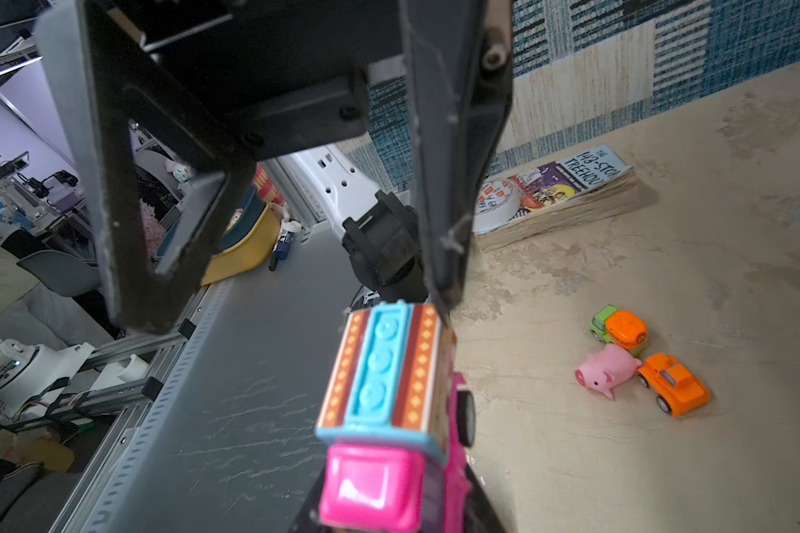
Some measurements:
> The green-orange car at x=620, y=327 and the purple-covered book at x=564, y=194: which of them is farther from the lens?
the purple-covered book
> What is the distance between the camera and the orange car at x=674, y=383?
27 cm
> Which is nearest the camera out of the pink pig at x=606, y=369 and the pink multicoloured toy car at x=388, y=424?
the pink multicoloured toy car
